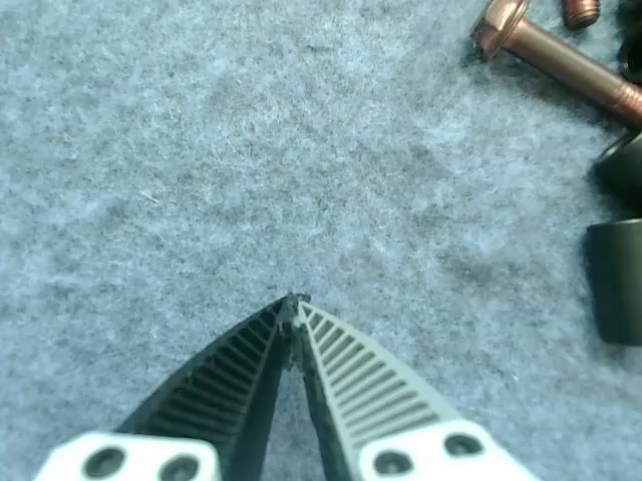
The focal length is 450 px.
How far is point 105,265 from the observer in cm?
13.9

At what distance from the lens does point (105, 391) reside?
0.135 meters

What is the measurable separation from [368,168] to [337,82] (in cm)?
2.9

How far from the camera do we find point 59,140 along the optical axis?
144mm

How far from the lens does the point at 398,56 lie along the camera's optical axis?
144 mm

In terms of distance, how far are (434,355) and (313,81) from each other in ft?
0.303

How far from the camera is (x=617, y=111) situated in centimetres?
13.6

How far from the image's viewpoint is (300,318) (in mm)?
121

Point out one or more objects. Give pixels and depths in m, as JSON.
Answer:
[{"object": "bolt", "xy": [556, 56], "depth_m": 0.133}, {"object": "sleeve", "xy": [618, 282], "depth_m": 0.124}]

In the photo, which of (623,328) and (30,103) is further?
(30,103)

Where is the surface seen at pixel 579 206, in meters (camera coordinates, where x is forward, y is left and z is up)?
(0.137, -0.078, 0.010)

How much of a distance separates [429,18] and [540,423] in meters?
0.128

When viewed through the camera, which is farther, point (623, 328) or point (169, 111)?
point (169, 111)

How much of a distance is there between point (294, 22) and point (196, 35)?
32 millimetres

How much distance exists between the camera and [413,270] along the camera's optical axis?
0.448ft

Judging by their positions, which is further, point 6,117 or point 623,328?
point 6,117

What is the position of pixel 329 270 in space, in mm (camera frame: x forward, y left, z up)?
(137, -2, -9)

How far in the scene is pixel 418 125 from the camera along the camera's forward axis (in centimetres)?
14.1
